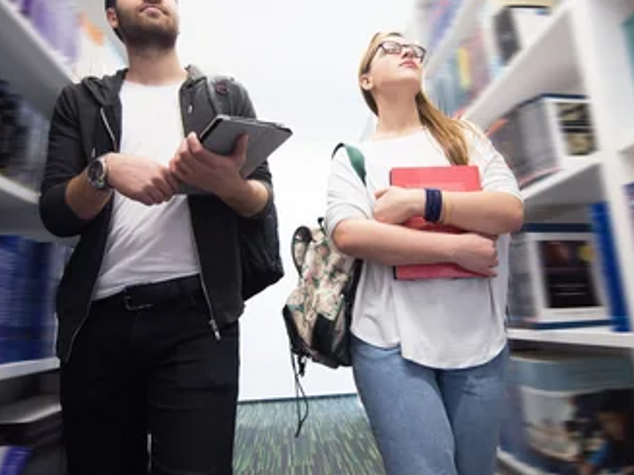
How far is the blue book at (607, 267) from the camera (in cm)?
118.1
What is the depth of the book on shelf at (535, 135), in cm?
140.2
